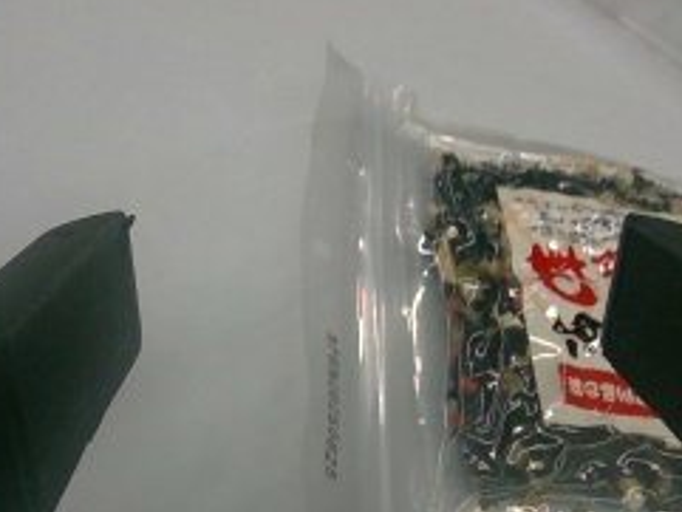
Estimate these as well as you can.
How far off is the bag located at (524, 363) from whoever took this picture? A rough figure will do.
=> About 7 inches.
How far off is the surface at (612, 490) from whoever took this picture? A rough figure will do.
=> About 7 inches.
How far off is the surface at (519, 318) from whoever took this picture? A rough figure will do.
=> About 8 inches.
How far off is the surface at (437, 502) from whoever took this picture? A rough figure will do.
=> About 7 inches.
How far off is the surface at (550, 63) from whoever took this picture? A rough figure will do.
=> About 13 inches.
How far off is the surface at (474, 247) from whoever took this picture? A rough figure will do.
=> About 8 inches.
Say the depth of the surface at (465, 205). A rough figure will do.
=> About 9 inches.
